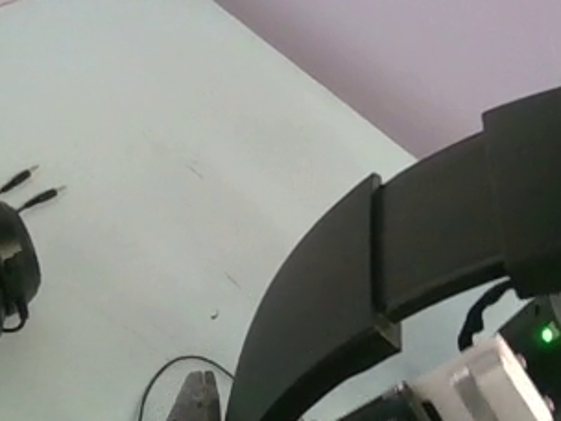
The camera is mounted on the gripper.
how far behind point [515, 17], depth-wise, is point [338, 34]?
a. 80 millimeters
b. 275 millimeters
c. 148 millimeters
c

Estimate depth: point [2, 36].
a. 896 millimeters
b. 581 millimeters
a

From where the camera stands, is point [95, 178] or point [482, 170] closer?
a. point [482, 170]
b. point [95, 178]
a

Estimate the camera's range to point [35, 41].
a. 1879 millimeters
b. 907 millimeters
b

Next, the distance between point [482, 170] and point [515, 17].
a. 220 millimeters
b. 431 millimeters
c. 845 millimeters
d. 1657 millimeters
c

